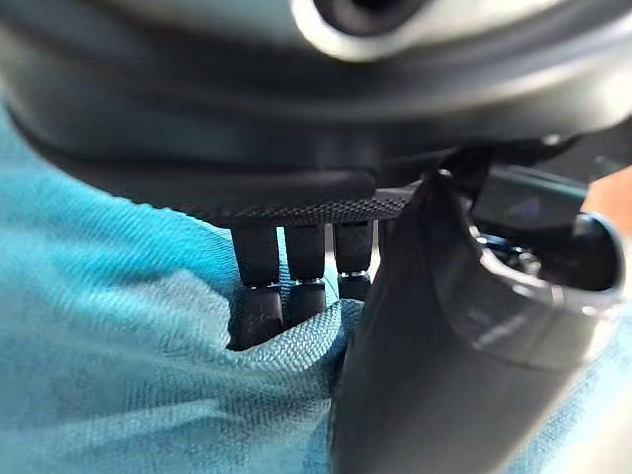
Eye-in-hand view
Relative to the camera, the point at (273, 106) sits at a depth of 5 cm.
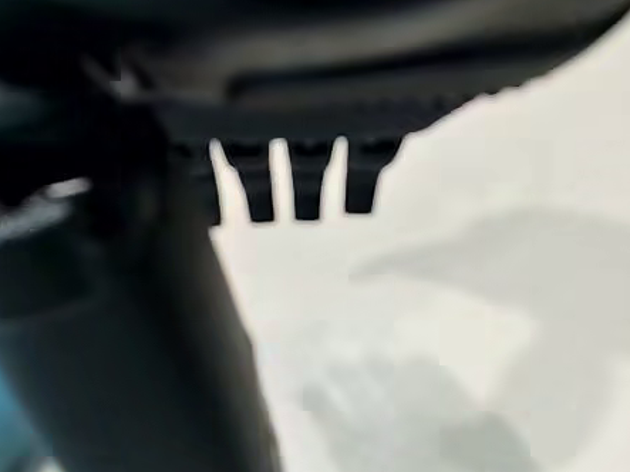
Relative to the camera, the point at (179, 174) sits at a depth of 6 cm.
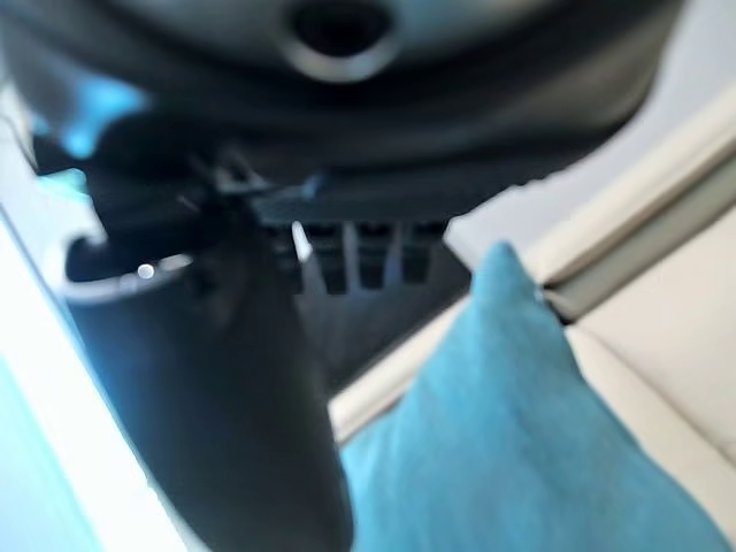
Relative to the camera, the point at (248, 332) sits at a depth of 6 cm.
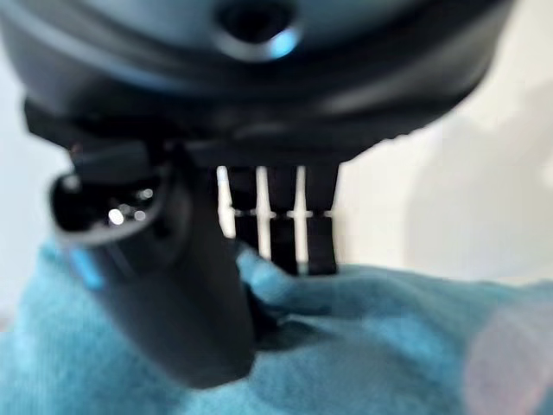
Relative to the camera, the point at (182, 312) sits at a depth of 6 cm.
